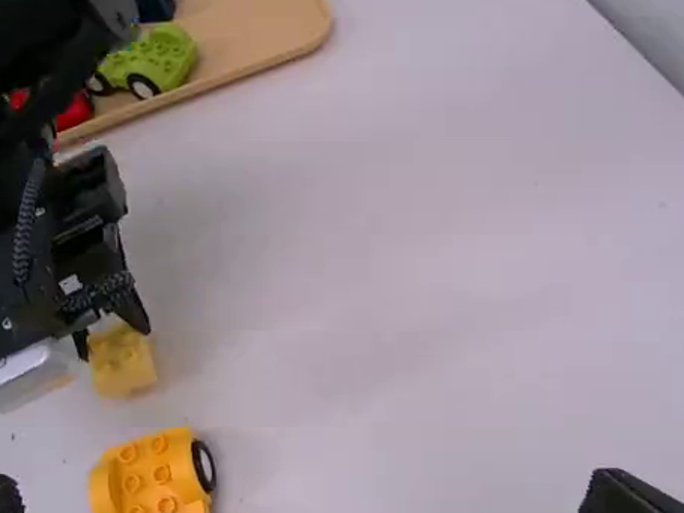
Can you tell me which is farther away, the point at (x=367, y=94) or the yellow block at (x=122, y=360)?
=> I'd go with the point at (x=367, y=94).
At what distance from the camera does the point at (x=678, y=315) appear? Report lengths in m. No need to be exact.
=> The camera is 0.33 m from the point at (x=678, y=315).
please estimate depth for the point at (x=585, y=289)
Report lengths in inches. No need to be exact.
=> Estimated at 13 in.
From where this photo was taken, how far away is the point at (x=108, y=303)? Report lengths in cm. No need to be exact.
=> About 27 cm.
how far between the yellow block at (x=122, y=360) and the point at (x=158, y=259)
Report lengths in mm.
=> My estimate is 87 mm.
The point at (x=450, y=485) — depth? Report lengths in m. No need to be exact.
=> 0.29 m.
